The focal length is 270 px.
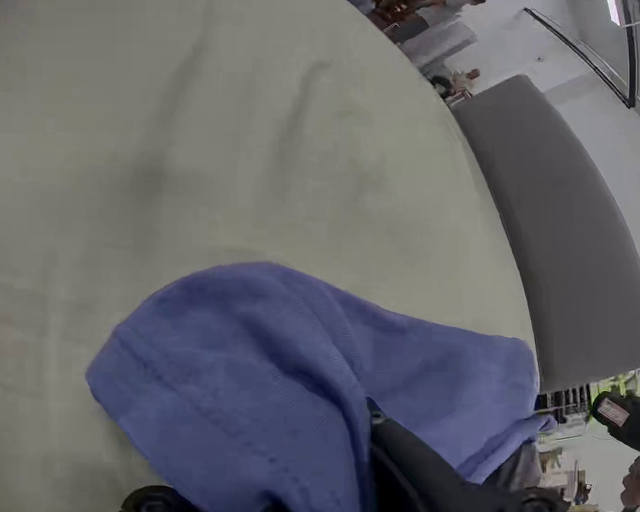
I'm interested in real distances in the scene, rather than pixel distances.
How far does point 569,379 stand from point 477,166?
3.004 feet

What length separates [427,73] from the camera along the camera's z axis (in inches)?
201.70

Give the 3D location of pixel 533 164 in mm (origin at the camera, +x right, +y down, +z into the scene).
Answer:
(875, -414, 841)

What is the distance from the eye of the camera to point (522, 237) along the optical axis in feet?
2.725

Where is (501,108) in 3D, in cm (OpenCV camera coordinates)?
(87.2, -76.7, 99.9)

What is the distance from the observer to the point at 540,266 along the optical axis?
0.750 meters

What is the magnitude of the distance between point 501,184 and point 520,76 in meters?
0.700

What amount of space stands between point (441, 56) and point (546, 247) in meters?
6.313

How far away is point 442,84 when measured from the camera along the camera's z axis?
4237mm

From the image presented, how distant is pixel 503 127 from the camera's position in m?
0.978

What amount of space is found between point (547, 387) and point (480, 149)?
1.067 m

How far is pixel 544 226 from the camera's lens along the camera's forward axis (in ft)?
2.520

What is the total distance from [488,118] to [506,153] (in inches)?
9.89

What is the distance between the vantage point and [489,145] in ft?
3.360

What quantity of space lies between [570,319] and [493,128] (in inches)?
36.52

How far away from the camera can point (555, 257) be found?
2.333 ft

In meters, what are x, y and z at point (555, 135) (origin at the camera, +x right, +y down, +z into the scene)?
(0.978, -0.554, 0.768)

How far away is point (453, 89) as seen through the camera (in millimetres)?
4129
